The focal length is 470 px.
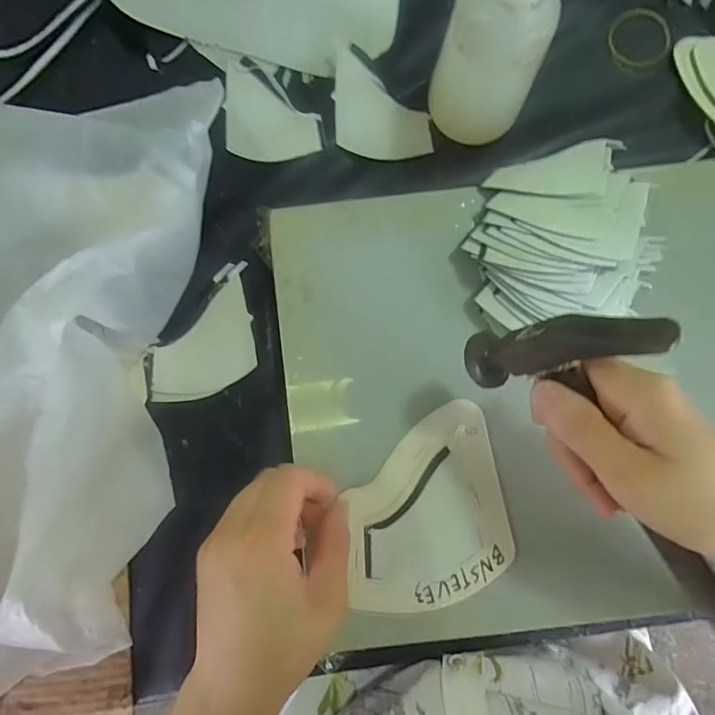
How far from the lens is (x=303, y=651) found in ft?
0.73

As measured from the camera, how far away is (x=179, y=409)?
0.32 metres

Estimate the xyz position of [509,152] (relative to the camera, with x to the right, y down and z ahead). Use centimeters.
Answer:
(11.1, -14.9, 33.9)

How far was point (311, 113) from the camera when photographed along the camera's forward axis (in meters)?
0.34

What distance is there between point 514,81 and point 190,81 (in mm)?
232

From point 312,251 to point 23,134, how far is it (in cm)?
17.8

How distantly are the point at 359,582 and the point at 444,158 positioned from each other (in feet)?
0.97

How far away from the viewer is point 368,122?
13.10 inches

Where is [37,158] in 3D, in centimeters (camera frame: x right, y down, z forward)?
(-18.5, -11.5, 26.9)

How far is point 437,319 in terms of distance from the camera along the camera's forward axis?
311 mm

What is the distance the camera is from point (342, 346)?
0.31m

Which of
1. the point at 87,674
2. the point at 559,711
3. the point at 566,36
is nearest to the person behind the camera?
the point at 559,711

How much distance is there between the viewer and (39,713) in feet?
0.98

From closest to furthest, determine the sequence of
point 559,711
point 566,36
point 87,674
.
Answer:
point 559,711
point 87,674
point 566,36

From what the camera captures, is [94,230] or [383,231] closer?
[94,230]

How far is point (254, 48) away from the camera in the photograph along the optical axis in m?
0.34

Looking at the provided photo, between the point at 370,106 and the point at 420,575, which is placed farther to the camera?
the point at 370,106

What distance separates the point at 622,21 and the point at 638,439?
333 mm

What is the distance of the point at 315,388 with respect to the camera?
11.88 inches

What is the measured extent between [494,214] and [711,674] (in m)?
1.29

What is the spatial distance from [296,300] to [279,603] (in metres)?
0.18

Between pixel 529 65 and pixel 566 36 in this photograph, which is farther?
pixel 566 36

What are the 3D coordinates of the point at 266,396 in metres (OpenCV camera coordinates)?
(-0.063, 0.027, 0.323)
